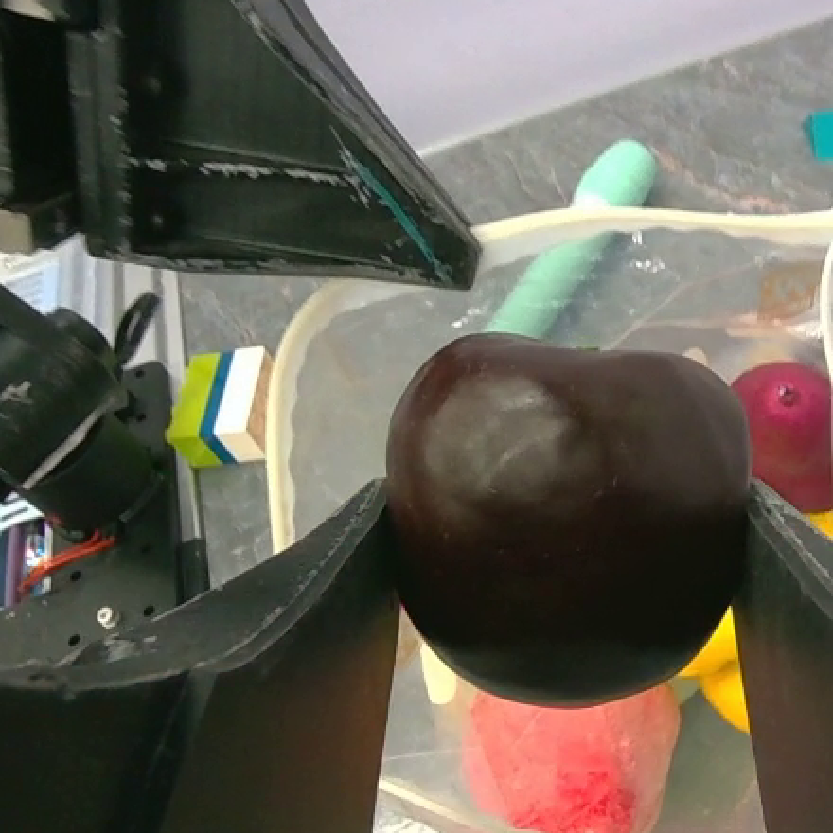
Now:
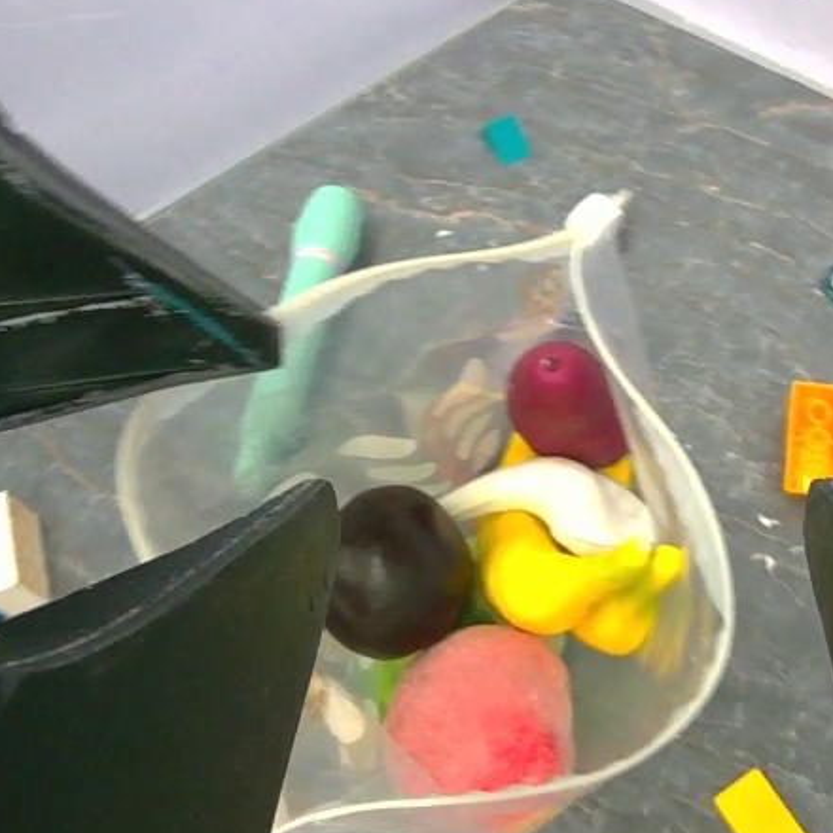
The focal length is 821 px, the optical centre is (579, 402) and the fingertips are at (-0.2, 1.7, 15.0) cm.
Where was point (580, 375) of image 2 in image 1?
[817, 414]
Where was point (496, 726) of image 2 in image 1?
[573, 760]
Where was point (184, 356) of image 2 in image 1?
[375, 250]
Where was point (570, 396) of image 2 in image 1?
[800, 436]
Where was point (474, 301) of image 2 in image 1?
[707, 282]
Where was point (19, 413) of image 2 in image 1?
[204, 259]
